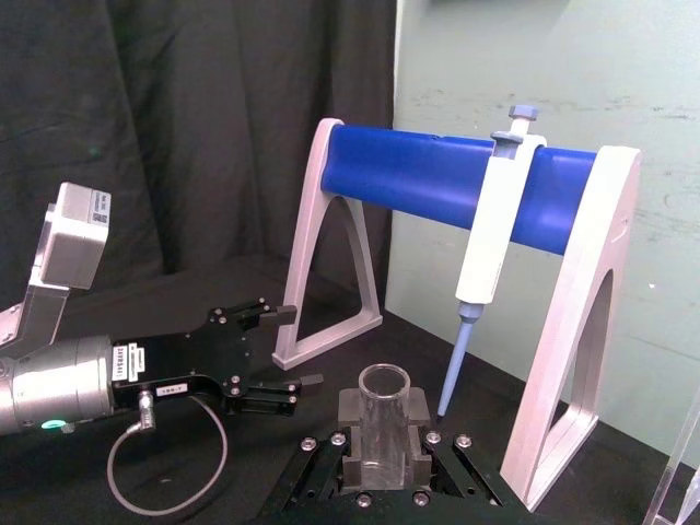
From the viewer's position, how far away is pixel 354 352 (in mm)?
539

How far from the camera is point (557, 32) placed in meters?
0.630

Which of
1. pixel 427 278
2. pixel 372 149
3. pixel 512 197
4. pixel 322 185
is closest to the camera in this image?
pixel 512 197

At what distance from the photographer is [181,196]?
728mm

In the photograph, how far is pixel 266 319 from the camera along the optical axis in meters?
0.382

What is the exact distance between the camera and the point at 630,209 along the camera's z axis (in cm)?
28.3

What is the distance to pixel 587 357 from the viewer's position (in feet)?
1.223

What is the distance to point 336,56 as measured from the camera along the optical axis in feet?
2.546

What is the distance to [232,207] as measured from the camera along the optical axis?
0.784 meters

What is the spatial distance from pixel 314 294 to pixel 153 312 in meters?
0.239

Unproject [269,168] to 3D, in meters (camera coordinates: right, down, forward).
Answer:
(-0.146, -0.174, 0.794)

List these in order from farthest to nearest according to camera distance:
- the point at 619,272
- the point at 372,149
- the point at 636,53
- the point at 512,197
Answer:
the point at 636,53 → the point at 372,149 → the point at 619,272 → the point at 512,197

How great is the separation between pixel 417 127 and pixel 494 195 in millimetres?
625

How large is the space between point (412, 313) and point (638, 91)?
24.66 inches

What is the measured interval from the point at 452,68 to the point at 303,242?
1.659 ft

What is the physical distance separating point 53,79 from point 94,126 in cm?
7.0

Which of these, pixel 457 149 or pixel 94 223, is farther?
pixel 457 149

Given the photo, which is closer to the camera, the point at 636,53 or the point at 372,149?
the point at 372,149

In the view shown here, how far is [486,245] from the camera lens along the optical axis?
29.3 centimetres

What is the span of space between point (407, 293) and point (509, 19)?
0.592 m

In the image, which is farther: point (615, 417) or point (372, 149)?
point (615, 417)

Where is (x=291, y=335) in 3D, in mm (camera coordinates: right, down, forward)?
(-66, 83, 496)

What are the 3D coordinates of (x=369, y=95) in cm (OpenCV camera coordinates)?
(3.9, -32.3, 82.8)
